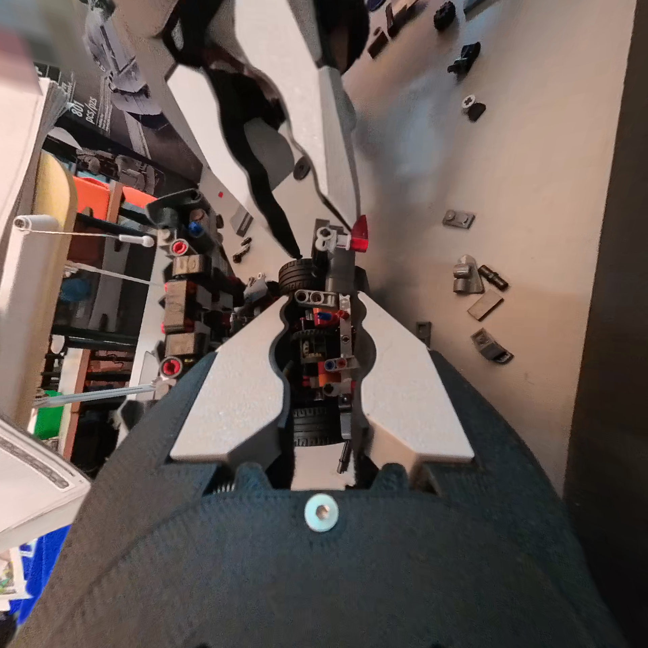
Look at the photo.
more remote of the spot at pixel [89, 10] and the beige tabletop seen at [525, 175]: the spot at pixel [89, 10]
the spot at pixel [114, 366] distance from lens: 221.6 cm
measured depth of the grey-and-black brick-built car model seen at [326, 350]: 15.5 cm
the spot at pixel [469, 630] range from camera: 3.7 cm
